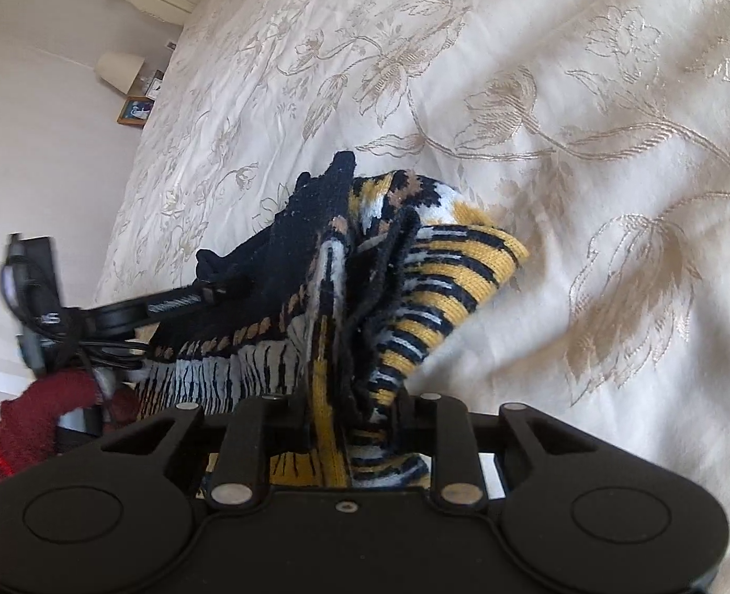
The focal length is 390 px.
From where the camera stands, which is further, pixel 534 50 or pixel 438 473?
pixel 534 50

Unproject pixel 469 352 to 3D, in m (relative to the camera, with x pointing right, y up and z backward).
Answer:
(0.041, -0.022, -0.150)

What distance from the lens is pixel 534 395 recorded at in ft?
0.411

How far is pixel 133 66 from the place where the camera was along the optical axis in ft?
4.494

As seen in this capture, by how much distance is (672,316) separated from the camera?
3.68 inches

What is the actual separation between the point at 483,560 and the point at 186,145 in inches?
27.45

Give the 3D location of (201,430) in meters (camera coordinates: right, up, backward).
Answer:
(-0.039, -0.032, -0.083)

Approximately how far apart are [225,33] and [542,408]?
0.914 metres

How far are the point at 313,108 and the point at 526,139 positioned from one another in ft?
0.649

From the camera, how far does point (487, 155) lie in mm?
161

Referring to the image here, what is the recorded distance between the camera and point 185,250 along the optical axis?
0.433m

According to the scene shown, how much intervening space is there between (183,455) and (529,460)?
0.069 m

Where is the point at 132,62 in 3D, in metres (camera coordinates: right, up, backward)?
(-1.100, 1.123, -1.362)

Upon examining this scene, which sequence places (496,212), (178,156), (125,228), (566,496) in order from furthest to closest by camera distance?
(125,228) → (178,156) → (496,212) → (566,496)

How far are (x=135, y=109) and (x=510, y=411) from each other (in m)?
2.091

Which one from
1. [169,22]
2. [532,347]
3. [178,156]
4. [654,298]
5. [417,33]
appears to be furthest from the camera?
[169,22]

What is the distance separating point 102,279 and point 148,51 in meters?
1.401

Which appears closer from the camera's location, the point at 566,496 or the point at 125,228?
the point at 566,496

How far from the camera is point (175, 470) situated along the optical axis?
0.211 ft

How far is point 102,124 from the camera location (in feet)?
4.829

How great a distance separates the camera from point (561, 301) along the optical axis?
0.126m

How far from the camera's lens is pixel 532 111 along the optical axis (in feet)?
0.478
